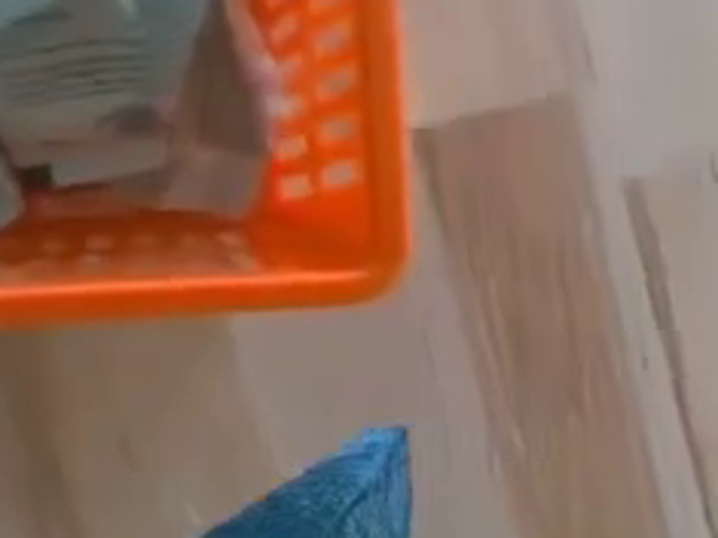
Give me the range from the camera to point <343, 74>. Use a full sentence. Relative to the camera, point <343, 74> sits at a depth of 0.157 meters.
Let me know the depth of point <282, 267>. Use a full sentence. The camera's distance to point <282, 267> comes out to 0.147 meters.
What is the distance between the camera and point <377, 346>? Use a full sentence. The camera is separated from point <377, 346> by 0.203 meters.
